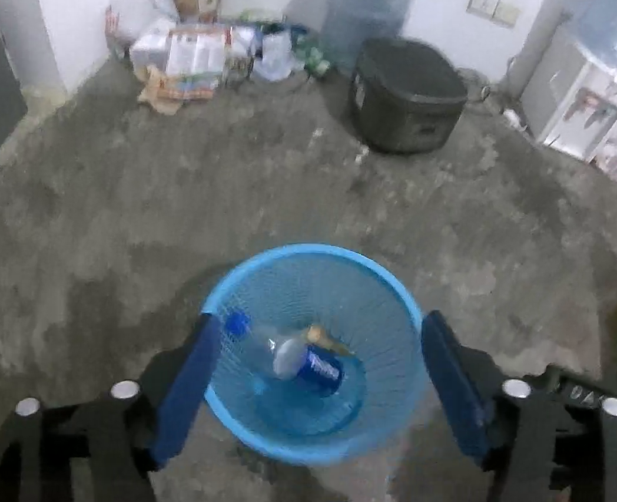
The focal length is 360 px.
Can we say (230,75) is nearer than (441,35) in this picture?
Yes

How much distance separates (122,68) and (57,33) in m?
0.27

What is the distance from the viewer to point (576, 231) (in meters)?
0.82

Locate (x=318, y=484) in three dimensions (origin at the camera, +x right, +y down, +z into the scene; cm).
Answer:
(1.3, 37.7, 49.9)

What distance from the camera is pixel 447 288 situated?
0.69m

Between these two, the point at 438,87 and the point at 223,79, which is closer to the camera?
the point at 438,87

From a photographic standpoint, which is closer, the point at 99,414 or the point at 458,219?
the point at 99,414

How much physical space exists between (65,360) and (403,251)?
693 millimetres

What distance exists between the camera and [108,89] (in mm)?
899

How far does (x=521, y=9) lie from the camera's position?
2.784 ft

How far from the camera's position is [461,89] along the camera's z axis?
0.73m

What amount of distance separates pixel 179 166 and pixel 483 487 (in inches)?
35.92

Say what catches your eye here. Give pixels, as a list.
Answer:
- blue basket [226,283]
- bottle [288,357]

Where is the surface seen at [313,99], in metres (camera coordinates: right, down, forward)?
(0.012, -0.415, 0.941)

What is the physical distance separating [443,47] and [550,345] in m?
1.02

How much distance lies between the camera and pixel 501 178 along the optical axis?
873mm

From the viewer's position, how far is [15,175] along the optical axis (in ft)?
2.34

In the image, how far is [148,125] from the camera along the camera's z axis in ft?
2.73
